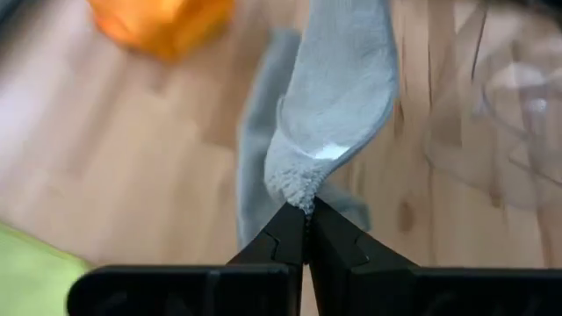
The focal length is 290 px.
1. How far back from the lens is pixel (188, 41)? Tell me briefly.
I'd say 32.5 cm.
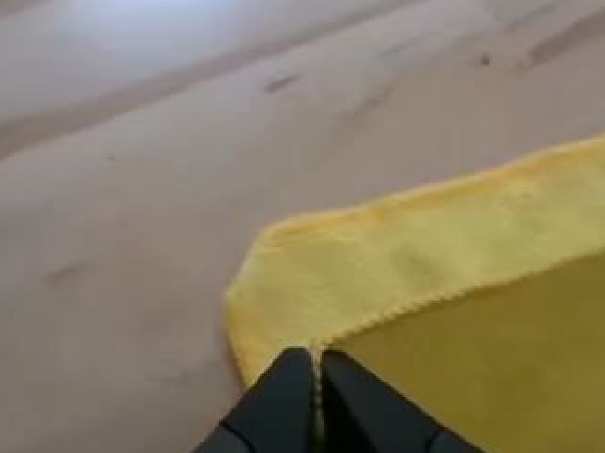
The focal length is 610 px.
2. How far back from the lens is the hem at (414, 255)? Tell me briefly.
I'd say 18.3 cm.
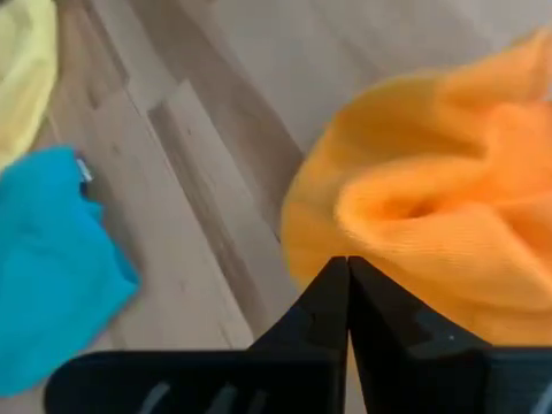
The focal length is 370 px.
3. How far back from the lens is the orange towel at (401, 213)? Tell me briefly.
I'd say 17.4 cm.
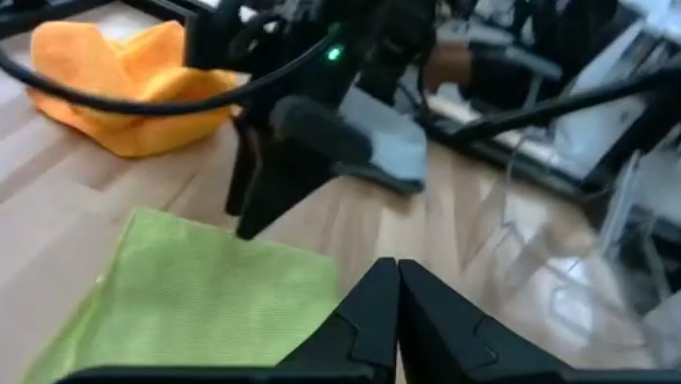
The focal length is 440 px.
4. How far back from the lens is the orange towel at (130, 79)? Tell me briefly.
I'd say 38.2 cm.
